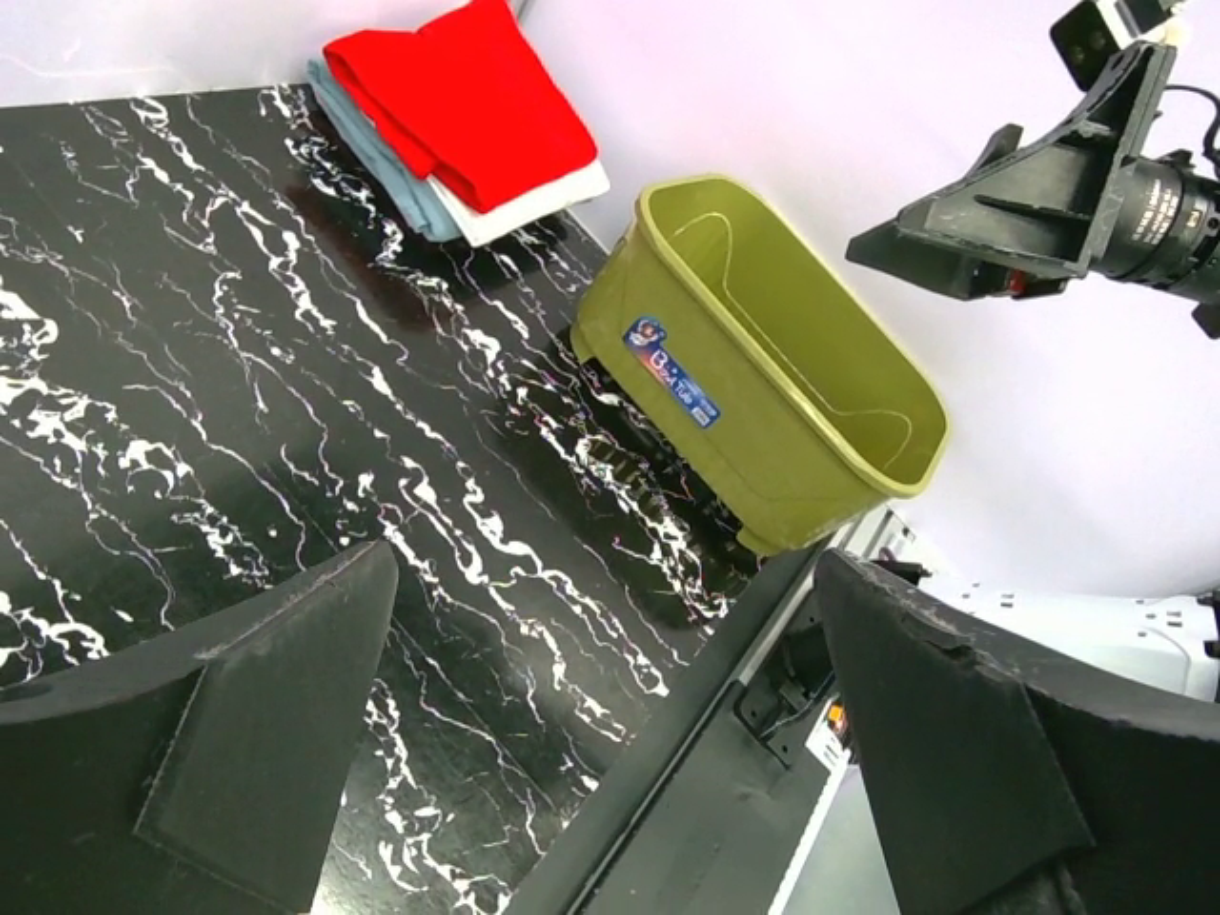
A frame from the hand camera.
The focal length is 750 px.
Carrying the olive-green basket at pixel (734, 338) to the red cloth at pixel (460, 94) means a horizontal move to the left in the frame.
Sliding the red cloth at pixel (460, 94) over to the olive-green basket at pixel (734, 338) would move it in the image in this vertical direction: down.
